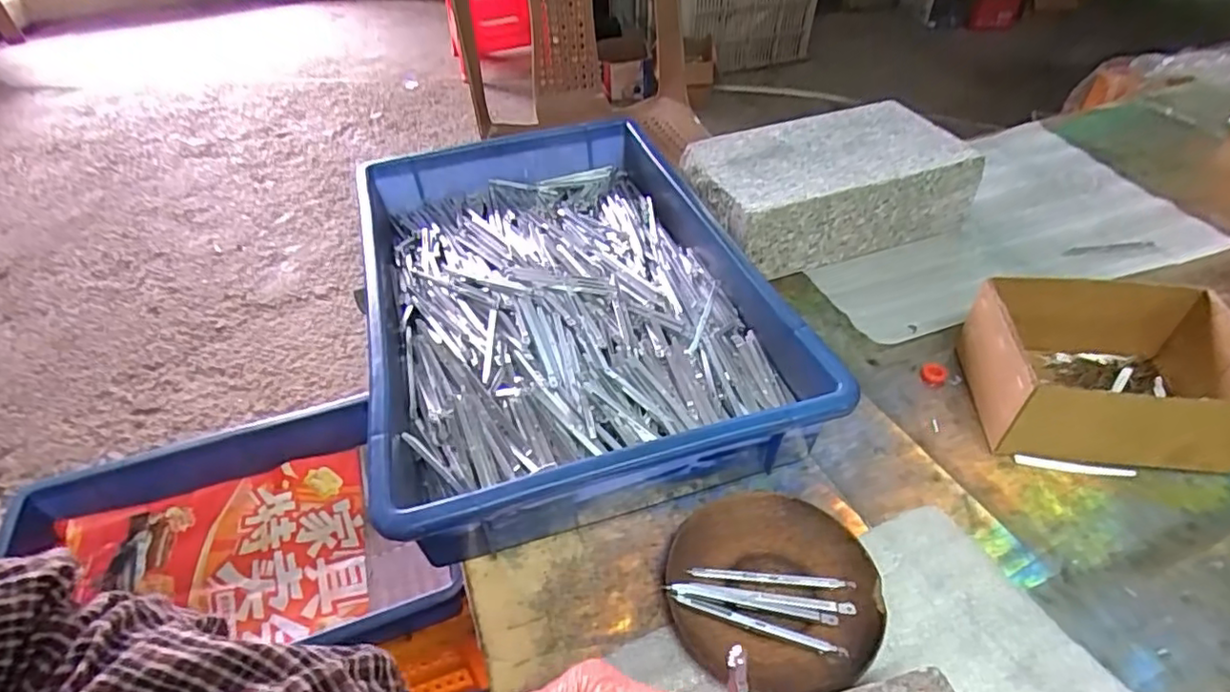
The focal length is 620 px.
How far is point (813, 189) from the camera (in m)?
0.562
